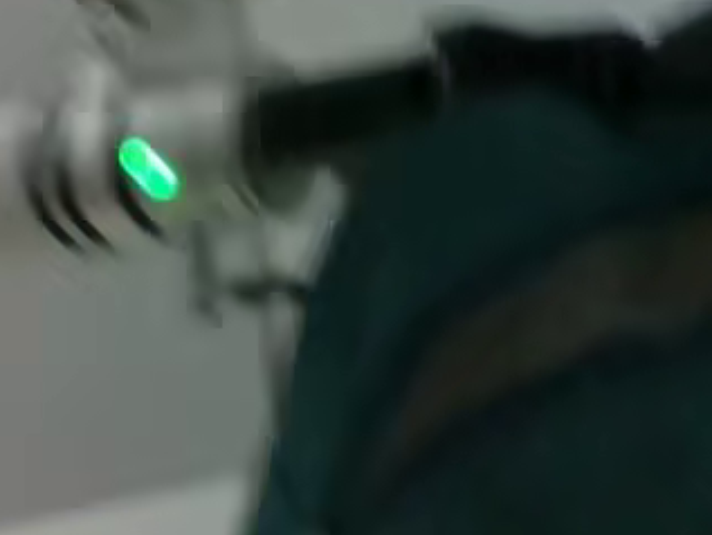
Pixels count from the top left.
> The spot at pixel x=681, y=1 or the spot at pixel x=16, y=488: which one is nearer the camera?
The spot at pixel x=681, y=1.
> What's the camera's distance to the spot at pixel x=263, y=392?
Roughly 1.41 meters.
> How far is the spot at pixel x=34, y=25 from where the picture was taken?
Roughly 1.26 meters.
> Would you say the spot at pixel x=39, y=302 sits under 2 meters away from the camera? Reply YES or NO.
YES.
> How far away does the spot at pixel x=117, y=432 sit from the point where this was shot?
Roughly 1.35 meters.
